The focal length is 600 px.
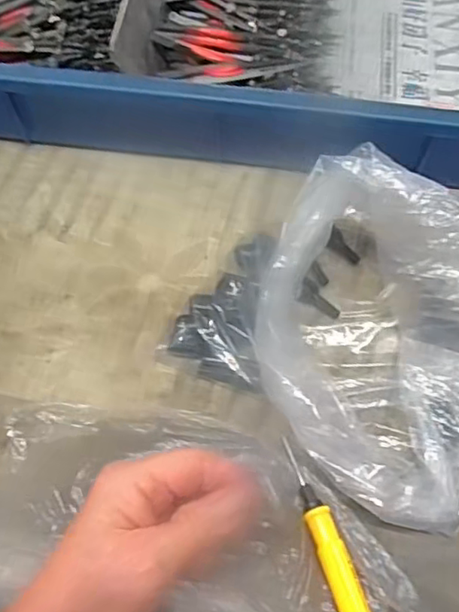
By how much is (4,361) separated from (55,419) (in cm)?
7.7

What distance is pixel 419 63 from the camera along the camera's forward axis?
527 millimetres

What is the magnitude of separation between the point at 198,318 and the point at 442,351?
0.513ft

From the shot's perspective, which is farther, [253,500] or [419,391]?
[419,391]

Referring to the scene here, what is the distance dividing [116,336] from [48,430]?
0.282 feet

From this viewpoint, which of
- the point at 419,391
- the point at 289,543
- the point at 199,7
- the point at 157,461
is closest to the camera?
the point at 157,461

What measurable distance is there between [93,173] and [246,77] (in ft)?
0.44

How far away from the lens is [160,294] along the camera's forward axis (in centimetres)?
41.1

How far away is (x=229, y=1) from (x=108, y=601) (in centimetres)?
43.2

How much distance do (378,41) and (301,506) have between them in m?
0.41

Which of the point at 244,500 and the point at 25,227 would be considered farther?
the point at 25,227

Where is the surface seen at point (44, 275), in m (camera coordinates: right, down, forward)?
(-0.128, -0.020, 0.418)

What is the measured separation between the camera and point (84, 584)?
0.752ft

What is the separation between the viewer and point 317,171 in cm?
34.9

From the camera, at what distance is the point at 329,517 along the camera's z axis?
12.52 inches

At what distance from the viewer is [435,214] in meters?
0.33

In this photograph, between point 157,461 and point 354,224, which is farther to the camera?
point 354,224

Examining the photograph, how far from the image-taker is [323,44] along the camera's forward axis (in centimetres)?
52.4

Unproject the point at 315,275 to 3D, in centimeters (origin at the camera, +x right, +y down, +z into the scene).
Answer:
(5.9, -2.0, 41.0)

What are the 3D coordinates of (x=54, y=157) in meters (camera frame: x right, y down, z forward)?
(-0.135, -0.113, 0.475)

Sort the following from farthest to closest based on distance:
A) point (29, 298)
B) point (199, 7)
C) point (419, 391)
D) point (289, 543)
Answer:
1. point (199, 7)
2. point (29, 298)
3. point (419, 391)
4. point (289, 543)

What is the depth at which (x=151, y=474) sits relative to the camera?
254mm

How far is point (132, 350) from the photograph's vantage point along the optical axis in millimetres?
388
